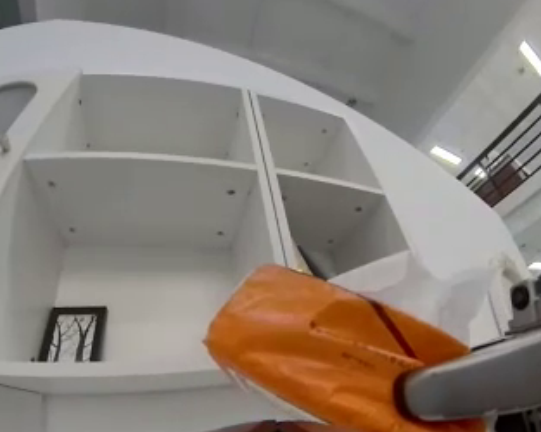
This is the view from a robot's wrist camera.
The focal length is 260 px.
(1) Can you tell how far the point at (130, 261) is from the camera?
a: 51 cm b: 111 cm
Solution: a
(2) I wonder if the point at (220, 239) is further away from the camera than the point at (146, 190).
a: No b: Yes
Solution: b
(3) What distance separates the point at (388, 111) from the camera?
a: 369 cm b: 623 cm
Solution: a
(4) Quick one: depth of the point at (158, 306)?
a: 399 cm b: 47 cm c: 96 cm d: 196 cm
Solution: b
